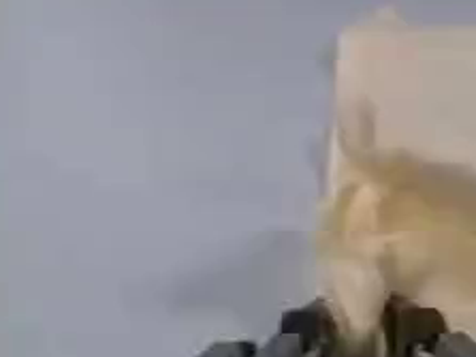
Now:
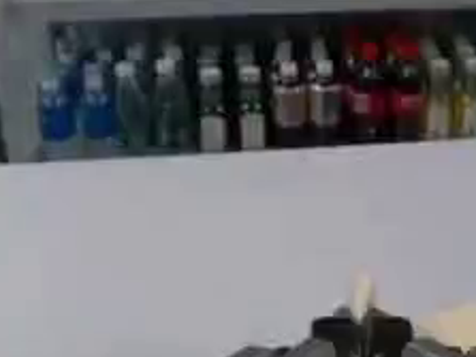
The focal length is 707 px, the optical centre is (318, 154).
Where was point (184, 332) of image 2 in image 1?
[245, 88]
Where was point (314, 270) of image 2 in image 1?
[372, 60]
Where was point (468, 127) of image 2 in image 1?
out of view
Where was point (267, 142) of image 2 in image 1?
hidden
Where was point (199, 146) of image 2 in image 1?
hidden
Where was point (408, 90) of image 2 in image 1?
out of view
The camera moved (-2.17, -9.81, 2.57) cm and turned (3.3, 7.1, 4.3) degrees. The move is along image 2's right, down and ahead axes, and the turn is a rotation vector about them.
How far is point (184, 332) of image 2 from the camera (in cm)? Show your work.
Same point in image 1: (245, 88)
Lens distortion: small
With the camera's turn undone = (245, 88) rotated by (-3.3, -7.1, -4.3) degrees = (152, 137)
Shift in y = 137 - 332 = -195 px
Pixels from centre = 137 - 154 = -17 px
Depth = (focal length * move down - pixels from centre * move ahead) / shift = (707 * (-9.81) - (-17) * 2.57) / (-195) = (-6935.67 - (-43.69)) / (-195) = -6891.98 / (-195) = 35.3 cm
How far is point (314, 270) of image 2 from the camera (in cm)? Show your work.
Same point in image 1: (372, 60)
Lens distortion: small
With the camera's turn undone = (372, 60) rotated by (-3.3, -7.1, -4.3) degrees = (279, 101)
Shift in y = 101 - 270 = -169 px
Pixels from centre = 101 - 154 = -53 px
Depth = (focal length * move down - pixels from centre * move ahead) / shift = (707 * (-9.81) - (-53) * 2.57) / (-169) = (-6935.67 - (-136.21)) / (-169) = -6799.46 / (-169) = 40.2 cm
